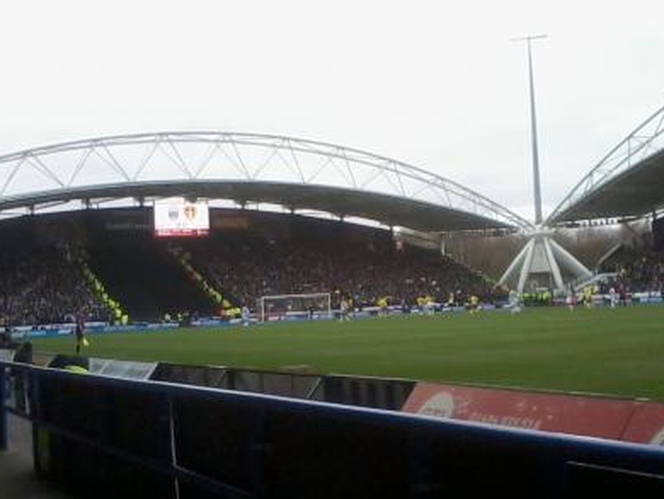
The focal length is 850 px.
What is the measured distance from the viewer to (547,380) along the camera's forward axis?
1582 cm

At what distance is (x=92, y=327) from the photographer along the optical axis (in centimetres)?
5466

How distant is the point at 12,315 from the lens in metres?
56.4

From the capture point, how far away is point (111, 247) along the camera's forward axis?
6884cm

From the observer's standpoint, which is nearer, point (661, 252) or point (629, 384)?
point (629, 384)

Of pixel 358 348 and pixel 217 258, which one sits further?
pixel 217 258

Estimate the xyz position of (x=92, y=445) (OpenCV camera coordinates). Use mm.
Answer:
(-2236, 1832, 8012)

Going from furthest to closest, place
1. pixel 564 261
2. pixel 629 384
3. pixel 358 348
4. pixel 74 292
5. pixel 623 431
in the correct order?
pixel 564 261 → pixel 74 292 → pixel 358 348 → pixel 629 384 → pixel 623 431

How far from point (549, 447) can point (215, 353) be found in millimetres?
25935

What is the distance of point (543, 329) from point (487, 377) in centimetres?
1526

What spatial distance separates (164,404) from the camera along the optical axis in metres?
6.65

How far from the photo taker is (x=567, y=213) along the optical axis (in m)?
67.5

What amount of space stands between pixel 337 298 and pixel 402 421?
64485 millimetres

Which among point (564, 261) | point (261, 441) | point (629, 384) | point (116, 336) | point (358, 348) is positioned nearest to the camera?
point (261, 441)

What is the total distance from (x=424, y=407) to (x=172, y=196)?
190ft

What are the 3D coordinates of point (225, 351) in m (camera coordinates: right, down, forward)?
(-3.62, 3.48, 29.15)

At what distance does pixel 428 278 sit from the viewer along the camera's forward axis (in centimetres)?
7628

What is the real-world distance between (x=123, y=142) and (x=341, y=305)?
67.1ft

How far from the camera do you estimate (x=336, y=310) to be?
62.1m

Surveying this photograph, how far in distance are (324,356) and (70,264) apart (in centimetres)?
4440

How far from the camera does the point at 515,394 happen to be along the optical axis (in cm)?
852

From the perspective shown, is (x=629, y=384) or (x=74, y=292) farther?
(x=74, y=292)

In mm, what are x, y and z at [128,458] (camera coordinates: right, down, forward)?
(-1714, 1765, 7211)
